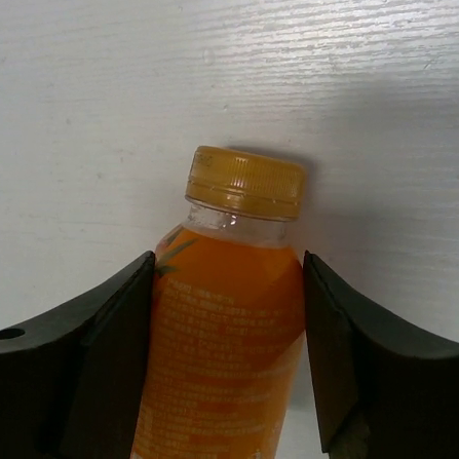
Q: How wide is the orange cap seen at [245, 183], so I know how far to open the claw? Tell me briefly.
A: It measures about 1.9 cm.
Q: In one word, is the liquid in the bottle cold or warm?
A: Unknown
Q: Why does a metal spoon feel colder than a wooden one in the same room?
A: Metal conducts heat away from your hand faster than wood does.
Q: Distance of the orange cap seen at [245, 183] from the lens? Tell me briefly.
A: Looks like 12.4 cm.
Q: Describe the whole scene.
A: A bottle with an orange body and a yellow-orange ridged cap sits between two black gripper fingers. Behind it is a pale surface with faint grain-like lines, and the bottom of the bottle is cut off by the edge of the photo.
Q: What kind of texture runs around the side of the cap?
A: The side of the cap has fine vertical ridges.
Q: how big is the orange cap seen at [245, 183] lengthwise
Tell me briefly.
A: Probably 3.8 cm.
